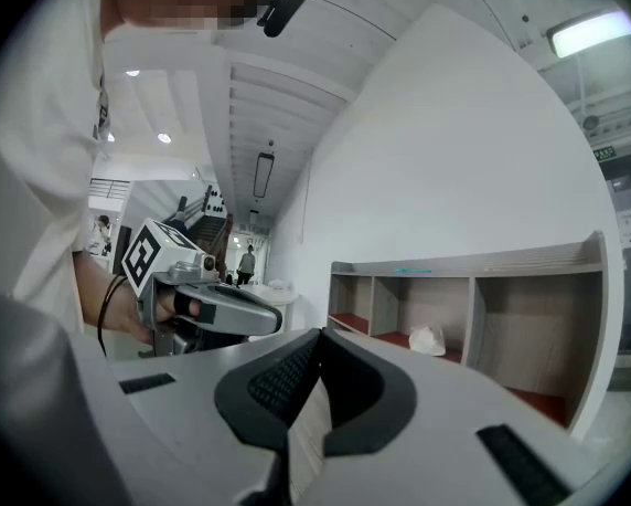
> Please tell me whether the surface at column 193, row 136 or the surface at column 303, row 322 is farther from the camera.
the surface at column 193, row 136
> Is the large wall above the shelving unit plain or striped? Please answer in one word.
Plain
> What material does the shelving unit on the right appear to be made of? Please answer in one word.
Wood
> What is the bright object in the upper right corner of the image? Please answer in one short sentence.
It is a ceiling light.
> Depth-wise, the surface at column 221, row 168 or the spot @ column 425, row 340: which comes first?
the spot @ column 425, row 340
